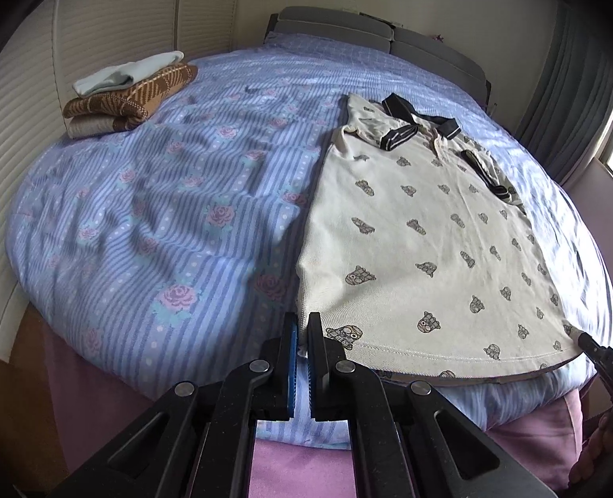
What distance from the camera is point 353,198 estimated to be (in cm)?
21.9

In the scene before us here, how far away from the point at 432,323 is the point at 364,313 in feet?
0.19

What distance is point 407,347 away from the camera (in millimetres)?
138

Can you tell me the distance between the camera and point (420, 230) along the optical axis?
0.720 ft

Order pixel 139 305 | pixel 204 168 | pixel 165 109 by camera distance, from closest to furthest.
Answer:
pixel 139 305, pixel 204 168, pixel 165 109

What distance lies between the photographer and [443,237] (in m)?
0.22

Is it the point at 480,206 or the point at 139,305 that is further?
the point at 480,206

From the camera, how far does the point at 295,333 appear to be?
0.337ft

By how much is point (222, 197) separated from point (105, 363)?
0.509 feet

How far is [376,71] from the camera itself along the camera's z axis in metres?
0.73

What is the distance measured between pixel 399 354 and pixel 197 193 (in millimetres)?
203

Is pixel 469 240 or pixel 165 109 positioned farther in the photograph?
pixel 165 109

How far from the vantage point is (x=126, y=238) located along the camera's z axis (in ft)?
0.56

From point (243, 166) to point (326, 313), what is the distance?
0.16 m

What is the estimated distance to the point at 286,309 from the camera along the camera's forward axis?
0.15 metres

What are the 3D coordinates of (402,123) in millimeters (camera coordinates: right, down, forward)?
(161, -213, 349)

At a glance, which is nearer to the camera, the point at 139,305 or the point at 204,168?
the point at 139,305

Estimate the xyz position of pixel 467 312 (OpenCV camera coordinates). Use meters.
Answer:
(0.139, 0.053, 0.170)

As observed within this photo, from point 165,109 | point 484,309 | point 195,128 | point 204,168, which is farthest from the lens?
point 165,109

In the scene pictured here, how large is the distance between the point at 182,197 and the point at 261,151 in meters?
0.10

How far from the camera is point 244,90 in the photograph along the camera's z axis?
14.26 inches

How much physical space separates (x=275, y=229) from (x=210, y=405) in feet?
0.45

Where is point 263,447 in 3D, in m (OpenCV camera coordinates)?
(-0.023, 0.107, 0.098)
